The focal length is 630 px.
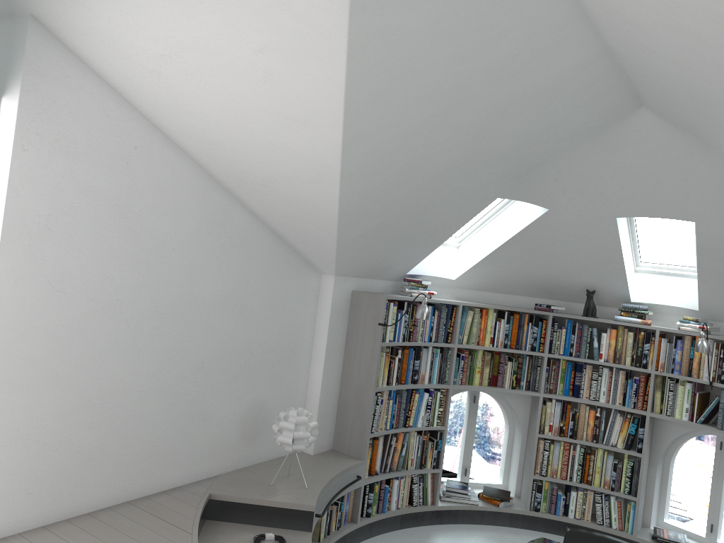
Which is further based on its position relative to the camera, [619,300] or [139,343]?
[619,300]

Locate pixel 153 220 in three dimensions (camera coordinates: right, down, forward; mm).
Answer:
(-1251, -190, 3753)

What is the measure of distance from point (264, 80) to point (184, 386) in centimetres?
217

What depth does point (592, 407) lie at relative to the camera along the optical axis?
603 centimetres

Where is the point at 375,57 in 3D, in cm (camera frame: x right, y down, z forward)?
(5, -81, 260)

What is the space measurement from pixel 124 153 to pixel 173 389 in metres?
1.51

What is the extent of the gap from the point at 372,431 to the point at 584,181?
2633 millimetres

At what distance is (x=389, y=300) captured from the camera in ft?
17.9

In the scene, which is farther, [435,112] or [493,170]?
[493,170]

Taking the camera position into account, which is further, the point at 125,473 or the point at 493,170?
the point at 493,170

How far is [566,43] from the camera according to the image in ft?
10.0

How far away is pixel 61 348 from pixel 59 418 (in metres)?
0.38

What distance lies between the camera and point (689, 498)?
25.0 m

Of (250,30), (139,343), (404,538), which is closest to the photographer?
(250,30)

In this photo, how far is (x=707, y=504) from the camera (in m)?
24.8

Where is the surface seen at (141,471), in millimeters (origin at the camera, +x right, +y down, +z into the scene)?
(-1355, 1349, 3857)

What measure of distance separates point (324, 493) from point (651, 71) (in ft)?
11.2

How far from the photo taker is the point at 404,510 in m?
5.56

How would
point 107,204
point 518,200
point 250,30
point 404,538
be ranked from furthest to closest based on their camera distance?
point 404,538 → point 518,200 → point 107,204 → point 250,30

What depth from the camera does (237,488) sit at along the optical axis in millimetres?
4213

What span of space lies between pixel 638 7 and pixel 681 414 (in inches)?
172

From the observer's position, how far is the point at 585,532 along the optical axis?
418 cm

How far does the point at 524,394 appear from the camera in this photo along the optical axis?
5.92 meters
